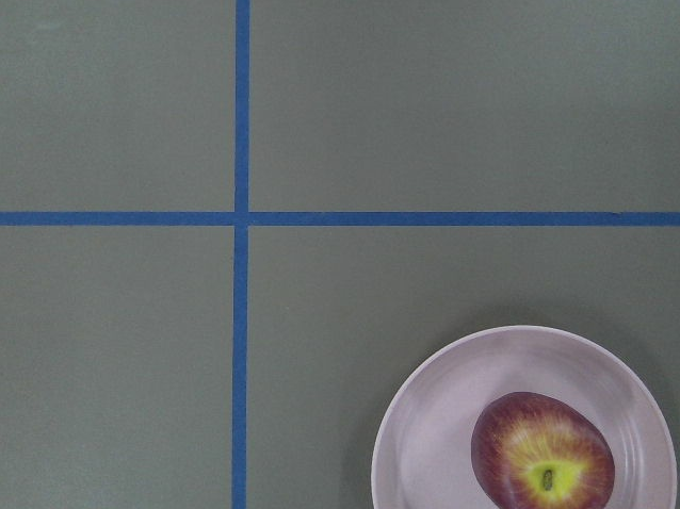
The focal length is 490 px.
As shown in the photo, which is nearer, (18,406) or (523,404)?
(523,404)

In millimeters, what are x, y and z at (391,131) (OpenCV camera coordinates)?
(37, -89, 359)

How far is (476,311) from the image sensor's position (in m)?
0.354

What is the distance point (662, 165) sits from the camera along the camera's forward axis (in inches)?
14.01

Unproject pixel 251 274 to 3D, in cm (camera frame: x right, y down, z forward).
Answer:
(-6.4, 1.4, 35.7)

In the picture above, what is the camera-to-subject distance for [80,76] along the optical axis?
36.3cm

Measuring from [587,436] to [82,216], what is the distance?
36.1 centimetres

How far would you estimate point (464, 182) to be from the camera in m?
0.357

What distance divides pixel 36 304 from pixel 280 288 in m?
0.178

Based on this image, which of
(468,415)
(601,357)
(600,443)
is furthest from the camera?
(468,415)

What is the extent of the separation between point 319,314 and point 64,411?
0.645 feet

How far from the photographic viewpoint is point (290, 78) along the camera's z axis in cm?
36.1

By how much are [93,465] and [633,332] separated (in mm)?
399

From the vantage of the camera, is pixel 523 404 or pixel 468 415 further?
pixel 468 415

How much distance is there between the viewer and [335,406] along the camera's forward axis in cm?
35.3

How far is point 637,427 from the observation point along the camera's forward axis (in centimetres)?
33.3

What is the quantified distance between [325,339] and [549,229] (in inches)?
7.05

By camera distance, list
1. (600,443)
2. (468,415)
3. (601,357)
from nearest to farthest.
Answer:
(600,443)
(601,357)
(468,415)

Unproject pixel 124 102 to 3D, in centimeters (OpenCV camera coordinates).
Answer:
(-15.8, -11.1, 36.1)

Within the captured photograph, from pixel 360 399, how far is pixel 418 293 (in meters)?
0.087

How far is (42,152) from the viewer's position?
361 millimetres

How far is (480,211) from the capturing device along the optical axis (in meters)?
0.357

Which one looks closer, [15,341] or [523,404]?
[523,404]
